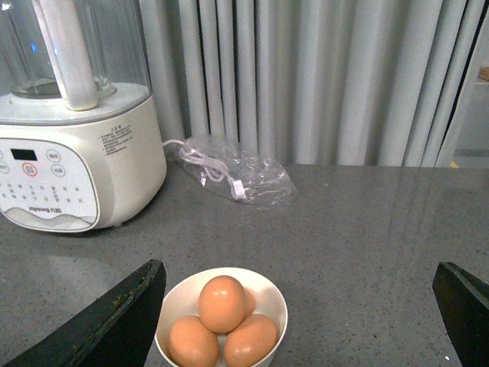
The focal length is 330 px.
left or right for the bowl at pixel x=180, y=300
left
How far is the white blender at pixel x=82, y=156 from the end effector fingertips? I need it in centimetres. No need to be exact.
37 cm
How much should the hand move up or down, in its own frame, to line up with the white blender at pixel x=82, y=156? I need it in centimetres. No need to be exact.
down 8 cm
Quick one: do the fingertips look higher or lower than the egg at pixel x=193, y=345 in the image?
higher
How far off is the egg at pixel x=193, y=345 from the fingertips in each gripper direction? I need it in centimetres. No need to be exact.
left 7 cm, down 18 cm, forward 10 cm
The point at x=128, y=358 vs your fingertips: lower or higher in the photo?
lower
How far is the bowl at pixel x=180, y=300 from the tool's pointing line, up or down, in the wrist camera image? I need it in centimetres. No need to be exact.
down 18 cm
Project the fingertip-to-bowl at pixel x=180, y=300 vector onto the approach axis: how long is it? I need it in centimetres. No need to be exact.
15 cm
